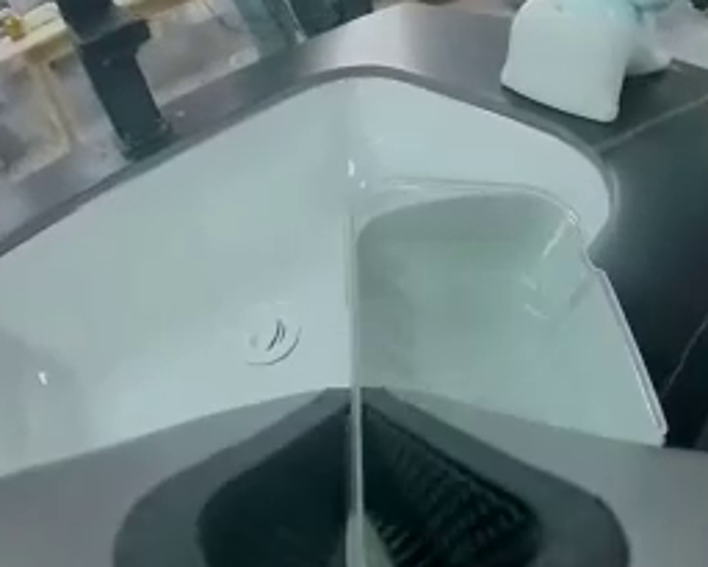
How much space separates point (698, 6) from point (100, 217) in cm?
350.0

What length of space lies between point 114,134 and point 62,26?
1.181m

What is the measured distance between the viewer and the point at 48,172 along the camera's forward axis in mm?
343

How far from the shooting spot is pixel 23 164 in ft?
6.380

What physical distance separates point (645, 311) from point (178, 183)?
33.1 centimetres

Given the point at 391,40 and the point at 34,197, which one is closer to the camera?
the point at 34,197

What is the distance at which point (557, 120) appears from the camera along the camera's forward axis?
26.6 cm

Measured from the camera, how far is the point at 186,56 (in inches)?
94.75

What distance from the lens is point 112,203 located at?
11.94 inches

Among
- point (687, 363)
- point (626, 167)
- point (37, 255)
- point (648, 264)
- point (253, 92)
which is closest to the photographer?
point (687, 363)

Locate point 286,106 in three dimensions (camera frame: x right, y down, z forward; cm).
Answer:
(-6.3, -16.1, 35.4)

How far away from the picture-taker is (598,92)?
0.795 ft

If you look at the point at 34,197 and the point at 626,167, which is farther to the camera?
the point at 34,197

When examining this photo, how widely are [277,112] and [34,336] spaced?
0.283 metres

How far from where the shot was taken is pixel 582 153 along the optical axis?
0.812ft

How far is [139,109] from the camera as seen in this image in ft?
1.064

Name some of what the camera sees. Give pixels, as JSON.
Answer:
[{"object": "clear cup", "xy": [482, 283]}, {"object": "sink", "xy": [62, 322]}]

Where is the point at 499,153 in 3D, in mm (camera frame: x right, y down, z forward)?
(111, -95, 293)
